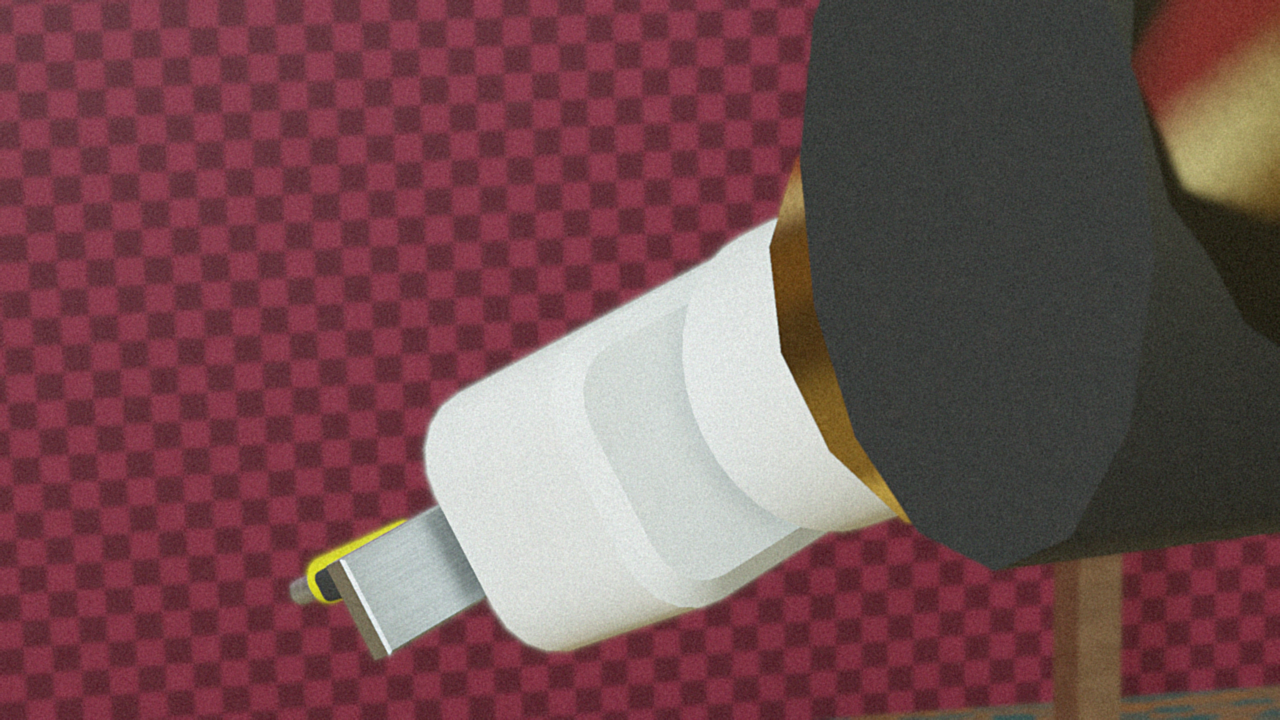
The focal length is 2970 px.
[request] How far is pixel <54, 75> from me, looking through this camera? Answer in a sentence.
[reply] From the viewpoint of this photo, pixel <54, 75> is 3.82m away.
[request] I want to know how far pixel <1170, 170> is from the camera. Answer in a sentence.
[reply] In camera coordinates, pixel <1170, 170> has a depth of 0.34m.
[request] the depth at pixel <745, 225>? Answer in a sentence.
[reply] The z-distance from the camera to pixel <745, 225> is 4.01m.
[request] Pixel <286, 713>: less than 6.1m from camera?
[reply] yes
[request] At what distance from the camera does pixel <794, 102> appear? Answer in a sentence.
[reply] From where the picture was taken, pixel <794, 102> is about 3.99m away.
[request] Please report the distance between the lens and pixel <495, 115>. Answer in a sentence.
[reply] In this image, the depth of pixel <495, 115> is roughly 3.93m.
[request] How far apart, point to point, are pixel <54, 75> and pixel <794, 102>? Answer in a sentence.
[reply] The direct distance between pixel <54, 75> and pixel <794, 102> works out to 0.98m.
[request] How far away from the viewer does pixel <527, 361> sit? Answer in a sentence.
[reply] The camera is separated from pixel <527, 361> by 0.48m.
